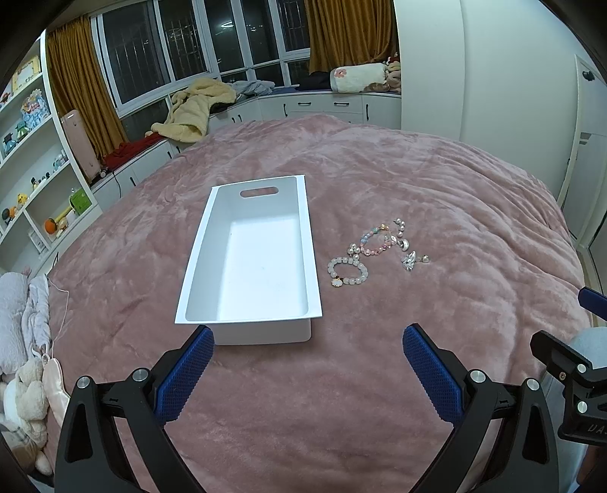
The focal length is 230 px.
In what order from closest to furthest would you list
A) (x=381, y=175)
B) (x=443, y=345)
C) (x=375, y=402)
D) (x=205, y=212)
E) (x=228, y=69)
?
(x=375, y=402) < (x=443, y=345) < (x=205, y=212) < (x=381, y=175) < (x=228, y=69)

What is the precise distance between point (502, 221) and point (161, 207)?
101.0 centimetres

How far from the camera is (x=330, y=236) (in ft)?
1.489

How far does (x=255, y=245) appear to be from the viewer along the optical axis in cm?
45.9

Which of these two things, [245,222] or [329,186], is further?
[329,186]

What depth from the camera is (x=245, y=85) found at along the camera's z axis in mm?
1765

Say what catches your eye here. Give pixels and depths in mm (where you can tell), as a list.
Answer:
- gold charm [337, 282]: 388 mm
- empty white tray [311, 266]: 300 mm
- wardrobe [493, 76]

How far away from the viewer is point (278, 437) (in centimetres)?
24.4

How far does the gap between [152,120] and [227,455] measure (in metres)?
2.546

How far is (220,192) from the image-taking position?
1.413ft

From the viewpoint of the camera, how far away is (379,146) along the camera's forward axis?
0.704 meters

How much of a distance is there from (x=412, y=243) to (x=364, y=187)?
206 millimetres

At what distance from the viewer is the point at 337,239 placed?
447mm

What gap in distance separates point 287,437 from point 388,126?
191.4 cm

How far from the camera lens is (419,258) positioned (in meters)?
0.391

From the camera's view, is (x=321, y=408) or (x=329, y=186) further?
(x=329, y=186)

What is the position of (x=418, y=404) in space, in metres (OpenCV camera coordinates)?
(0.147, 0.187, 0.238)

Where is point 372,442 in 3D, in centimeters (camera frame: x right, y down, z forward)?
(8.4, 22.8, 21.9)
